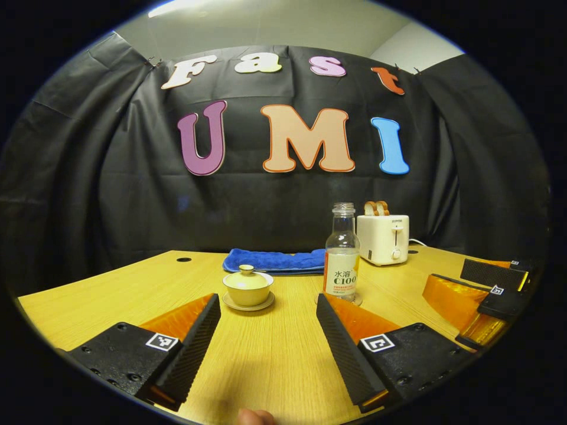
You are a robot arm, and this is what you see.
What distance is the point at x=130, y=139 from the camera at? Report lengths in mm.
569 millimeters

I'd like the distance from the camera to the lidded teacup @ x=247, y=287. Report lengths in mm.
260 millimeters

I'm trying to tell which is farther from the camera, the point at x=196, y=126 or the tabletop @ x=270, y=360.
The point at x=196, y=126

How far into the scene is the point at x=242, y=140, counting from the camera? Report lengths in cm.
64.6 centimeters

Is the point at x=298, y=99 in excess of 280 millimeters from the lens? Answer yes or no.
Yes

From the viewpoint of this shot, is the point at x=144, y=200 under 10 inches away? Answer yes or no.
No

